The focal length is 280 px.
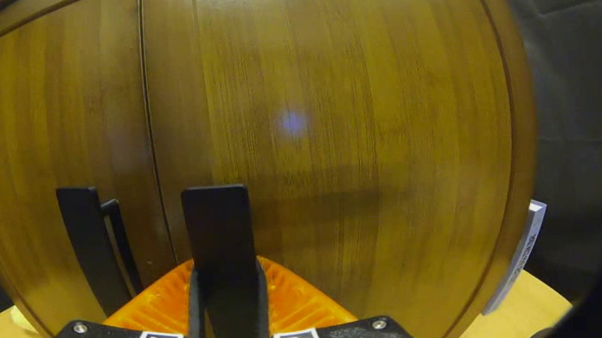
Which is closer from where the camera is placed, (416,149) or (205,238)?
(205,238)

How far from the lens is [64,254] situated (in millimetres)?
149

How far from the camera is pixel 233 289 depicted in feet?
0.406

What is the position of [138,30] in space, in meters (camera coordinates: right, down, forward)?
(-0.091, -0.092, 0.123)

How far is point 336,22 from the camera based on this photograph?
0.139 metres

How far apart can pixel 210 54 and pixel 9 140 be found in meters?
0.181

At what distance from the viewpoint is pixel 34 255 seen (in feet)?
0.481

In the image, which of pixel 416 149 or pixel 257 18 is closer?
pixel 257 18

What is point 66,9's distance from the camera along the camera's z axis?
0.109m

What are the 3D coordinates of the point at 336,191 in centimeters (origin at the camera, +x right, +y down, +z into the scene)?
(2.1, 1.5, 16.1)

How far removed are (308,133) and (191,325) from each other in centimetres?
11.9

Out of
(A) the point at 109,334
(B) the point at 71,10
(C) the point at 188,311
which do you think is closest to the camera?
(A) the point at 109,334

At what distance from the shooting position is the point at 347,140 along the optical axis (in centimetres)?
15.5

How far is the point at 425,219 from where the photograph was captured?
0.575 feet

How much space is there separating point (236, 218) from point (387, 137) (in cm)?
9.9

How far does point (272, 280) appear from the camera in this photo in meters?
0.122

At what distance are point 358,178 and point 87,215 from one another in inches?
5.86

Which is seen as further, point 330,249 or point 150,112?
point 330,249

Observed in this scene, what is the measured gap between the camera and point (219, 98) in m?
0.140

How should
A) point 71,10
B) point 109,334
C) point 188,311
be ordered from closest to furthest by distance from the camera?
point 109,334 < point 188,311 < point 71,10

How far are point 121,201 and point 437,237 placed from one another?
21.5 cm

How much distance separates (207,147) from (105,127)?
0.066 meters

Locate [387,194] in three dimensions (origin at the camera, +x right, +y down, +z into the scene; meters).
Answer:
(0.054, 0.019, 0.166)
